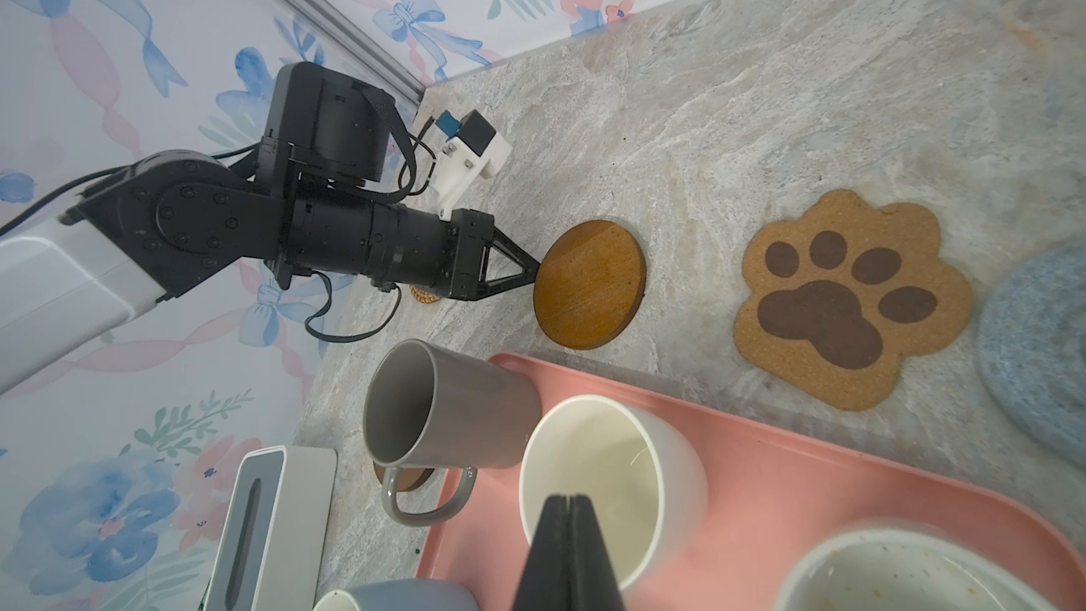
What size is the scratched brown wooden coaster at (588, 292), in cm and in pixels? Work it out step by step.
Actual span ≈ 10.8 cm
Edge pixels: (567, 347), (612, 222)
Span in pixels = √((612 − 567)² + (347 − 222)²) = 133 px
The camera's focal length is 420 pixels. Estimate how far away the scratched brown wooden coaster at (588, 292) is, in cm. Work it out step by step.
Distance from the camera = focal length × actual span ÷ span in pixels = 420 × 10.8 ÷ 133 = 34.1 cm
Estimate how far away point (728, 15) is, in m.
0.378
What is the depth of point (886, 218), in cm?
25.0
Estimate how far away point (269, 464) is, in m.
0.482
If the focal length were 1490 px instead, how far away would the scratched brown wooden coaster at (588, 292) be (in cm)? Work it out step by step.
Distance from the camera = focal length × actual span ÷ span in pixels = 1490 × 10.8 ÷ 133 = 121.0 cm
